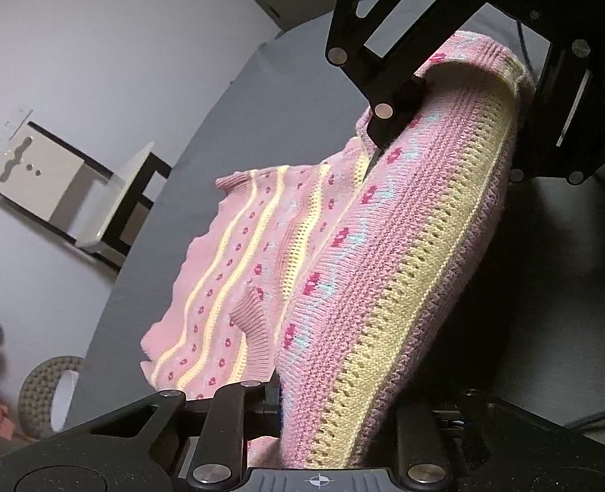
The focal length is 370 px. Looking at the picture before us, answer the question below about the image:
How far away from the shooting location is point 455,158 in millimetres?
119

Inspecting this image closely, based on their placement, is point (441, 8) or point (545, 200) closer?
point (441, 8)

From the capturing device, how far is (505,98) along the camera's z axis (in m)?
0.123

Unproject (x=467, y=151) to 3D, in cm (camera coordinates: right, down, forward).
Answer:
(5.8, -3.5, 11.9)

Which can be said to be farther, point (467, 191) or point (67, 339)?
point (67, 339)

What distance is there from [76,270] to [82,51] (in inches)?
44.20

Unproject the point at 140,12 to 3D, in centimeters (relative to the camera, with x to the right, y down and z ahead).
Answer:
(-95.9, -139.4, 168.0)

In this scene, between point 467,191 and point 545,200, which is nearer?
point 467,191

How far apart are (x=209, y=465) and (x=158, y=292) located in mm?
493

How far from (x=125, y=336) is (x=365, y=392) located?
1.760 feet

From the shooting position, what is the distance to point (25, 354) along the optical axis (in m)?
1.208

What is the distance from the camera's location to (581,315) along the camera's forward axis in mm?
175

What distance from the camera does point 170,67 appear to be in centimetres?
185.7

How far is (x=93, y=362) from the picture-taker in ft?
1.840

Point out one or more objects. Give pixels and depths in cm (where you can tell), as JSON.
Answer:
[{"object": "pink knitted sweater", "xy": [369, 253]}, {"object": "dark grey table", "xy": [202, 146], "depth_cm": 73.4}]

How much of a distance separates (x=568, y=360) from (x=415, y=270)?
15.5 centimetres

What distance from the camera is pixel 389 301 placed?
3.98 inches

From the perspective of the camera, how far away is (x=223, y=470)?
6.0 cm
